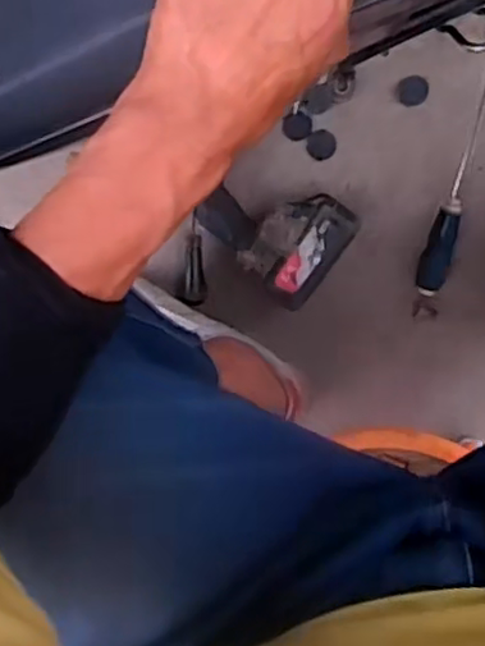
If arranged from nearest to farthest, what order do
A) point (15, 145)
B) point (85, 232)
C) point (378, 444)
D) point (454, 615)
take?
point (85, 232), point (454, 615), point (15, 145), point (378, 444)

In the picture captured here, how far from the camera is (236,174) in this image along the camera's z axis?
0.83 m

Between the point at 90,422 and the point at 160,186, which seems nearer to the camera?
the point at 160,186

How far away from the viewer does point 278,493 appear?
1.595 feet

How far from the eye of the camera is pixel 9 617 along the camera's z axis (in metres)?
0.33

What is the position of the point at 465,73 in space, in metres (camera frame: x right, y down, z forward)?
(0.218, -0.245, 0.751)

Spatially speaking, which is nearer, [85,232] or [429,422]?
[85,232]

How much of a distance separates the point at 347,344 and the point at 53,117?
1.404 ft

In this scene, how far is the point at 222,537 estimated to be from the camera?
48.4 centimetres

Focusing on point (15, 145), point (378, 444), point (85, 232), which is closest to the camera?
point (85, 232)

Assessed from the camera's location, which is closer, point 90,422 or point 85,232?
point 85,232

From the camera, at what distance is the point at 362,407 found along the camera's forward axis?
2.684 feet

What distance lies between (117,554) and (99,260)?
7.65 inches

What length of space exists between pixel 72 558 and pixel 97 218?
0.688ft

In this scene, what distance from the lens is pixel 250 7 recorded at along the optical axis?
13.74 inches

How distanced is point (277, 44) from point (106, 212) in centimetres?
11.2

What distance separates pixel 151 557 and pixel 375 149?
480 millimetres

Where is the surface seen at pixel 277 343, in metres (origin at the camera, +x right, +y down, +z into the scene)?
(0.036, 0.021, 0.824)

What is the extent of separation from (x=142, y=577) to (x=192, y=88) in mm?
289

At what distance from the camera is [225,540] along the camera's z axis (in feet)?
1.59

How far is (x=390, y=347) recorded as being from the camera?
814mm

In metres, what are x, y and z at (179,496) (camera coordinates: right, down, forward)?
(-0.037, 0.104, 0.476)

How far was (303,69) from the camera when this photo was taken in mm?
371
